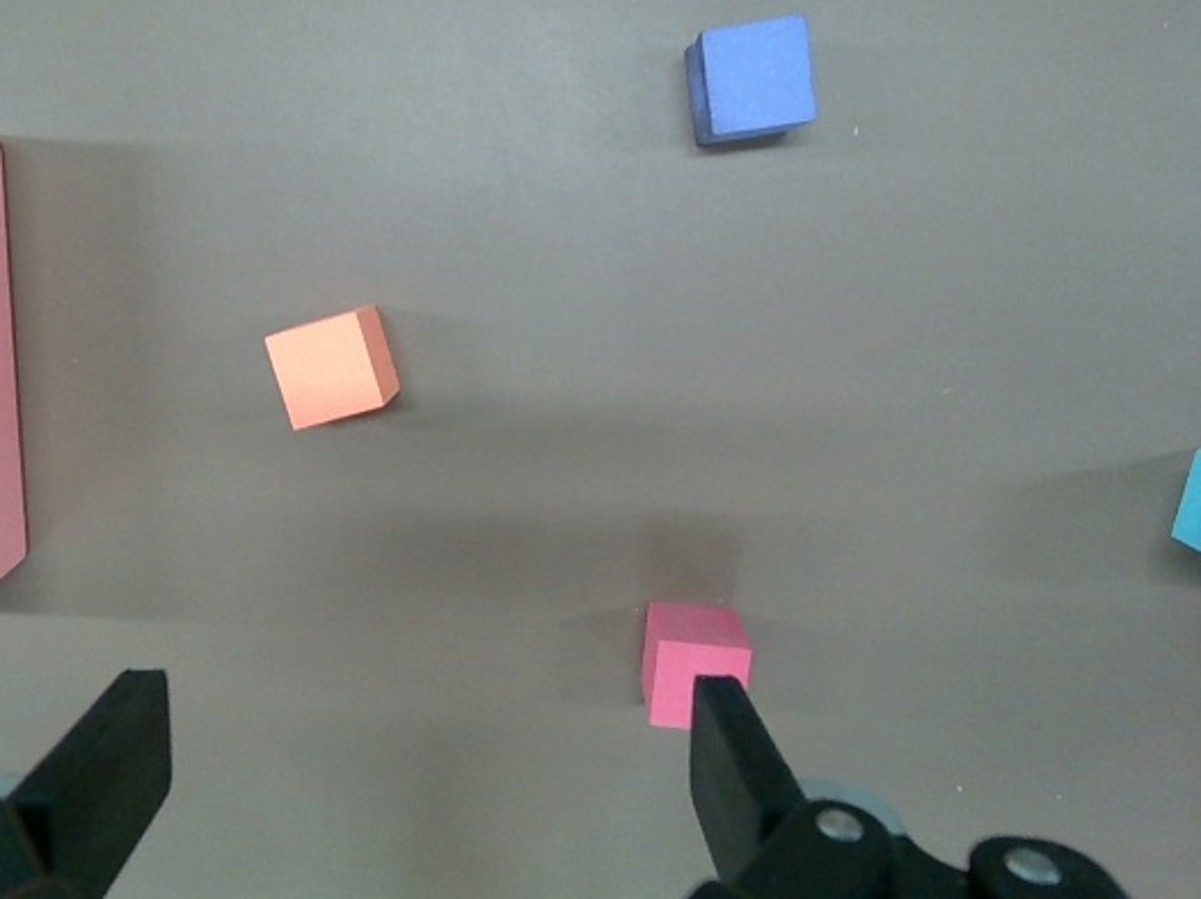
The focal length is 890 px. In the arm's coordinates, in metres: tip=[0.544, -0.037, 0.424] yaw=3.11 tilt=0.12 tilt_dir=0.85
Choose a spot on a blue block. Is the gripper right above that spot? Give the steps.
Blue block: pixel (749, 74)
Where the gripper would land: (524, 336)
Error right in the image ≈ 0.130 m
Error up in the image ≈ 0.156 m
Image right, in the arm's axes = (cos(yaw), sin(yaw)) = (cos(3.11), sin(3.11)) = (-1.000, 0.032)
Image up, in the arm's axes = (-sin(yaw), cos(yaw)) = (-0.032, -1.000)
Move = error right * image right + error up * image up = 0.130 * (-1.000, 0.032) + 0.156 * (-0.032, -1.000) = (-0.135, -0.152) m
New position = tip + move = (0.544, -0.037) + (-0.135, -0.152) = (0.409, -0.189) m
Distance to move = sqrt((-0.135)^2 + (-0.152)^2) = 0.203 m
Lined up (within 0.02 m)? 0.203 >= 0.02, so no
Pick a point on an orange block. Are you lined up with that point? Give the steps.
Orange block: pixel (332, 362)
Where the gripper would land: (524, 336)
Error right in the image ≈ -0.114 m
Error up in the image ≈ -0.006 m
Image right, in the arm's axes = (cos(yaw), sin(yaw)) = (cos(3.11), sin(3.11)) = (-1.000, 0.032)
Image up, in the arm's axes = (-sin(yaw), cos(yaw)) = (-0.032, -1.000)
Move = error right * image right + error up * image up = -0.114 * (-1.000, 0.032) + (-0.006) * (-0.032, -1.000) = (0.114, 0.002) m
New position = tip + move = (0.544, -0.037) + (0.114, 0.002) = (0.658, -0.035) m
Distance to move = sqrt(0.114^2 + 0.002^2) = 0.114 m
Lined up (within 0.02 m)? 0.114 >= 0.02, so no
